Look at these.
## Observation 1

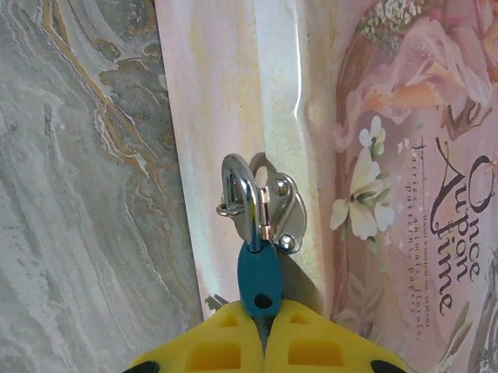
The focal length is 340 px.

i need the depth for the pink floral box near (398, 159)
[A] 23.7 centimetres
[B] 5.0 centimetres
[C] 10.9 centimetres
C
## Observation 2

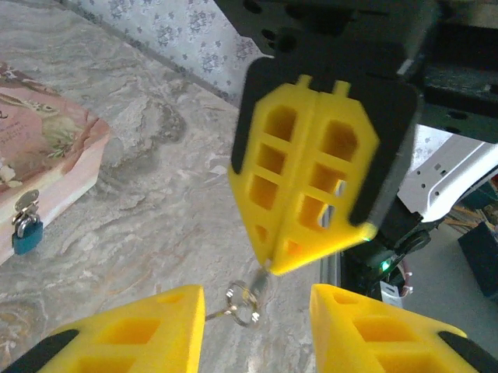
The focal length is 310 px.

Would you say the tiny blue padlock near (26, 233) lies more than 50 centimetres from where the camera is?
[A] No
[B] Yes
A
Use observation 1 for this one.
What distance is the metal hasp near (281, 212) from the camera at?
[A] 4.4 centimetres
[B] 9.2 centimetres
B
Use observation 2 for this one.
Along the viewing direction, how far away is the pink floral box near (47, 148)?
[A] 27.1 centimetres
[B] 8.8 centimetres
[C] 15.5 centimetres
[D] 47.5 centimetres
A
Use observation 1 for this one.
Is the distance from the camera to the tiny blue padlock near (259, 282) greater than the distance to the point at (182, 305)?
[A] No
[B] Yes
A
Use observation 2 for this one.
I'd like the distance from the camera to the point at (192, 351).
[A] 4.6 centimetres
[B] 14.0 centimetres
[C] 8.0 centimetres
C
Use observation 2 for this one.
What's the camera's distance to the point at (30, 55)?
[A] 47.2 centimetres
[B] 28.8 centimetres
A
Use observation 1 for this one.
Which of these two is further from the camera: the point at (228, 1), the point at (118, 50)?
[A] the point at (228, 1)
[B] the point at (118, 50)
B
